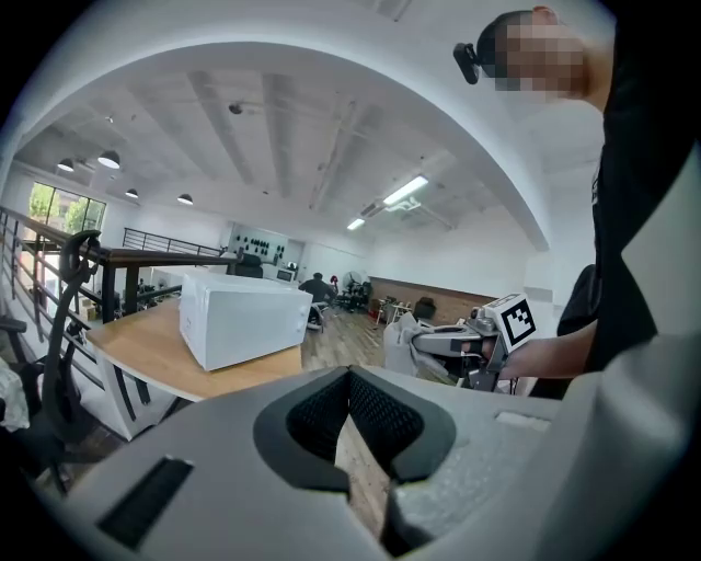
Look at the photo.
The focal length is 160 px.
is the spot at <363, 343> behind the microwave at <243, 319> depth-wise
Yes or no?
yes

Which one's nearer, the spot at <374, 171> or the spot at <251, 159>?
The spot at <374, 171> is nearer the lens.

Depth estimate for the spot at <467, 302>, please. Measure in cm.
About 282 cm from the camera.

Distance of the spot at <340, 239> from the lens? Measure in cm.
613 cm or so.

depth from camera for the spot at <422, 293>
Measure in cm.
Somewhere near 396 cm.

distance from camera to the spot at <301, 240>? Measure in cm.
About 588 cm from the camera.

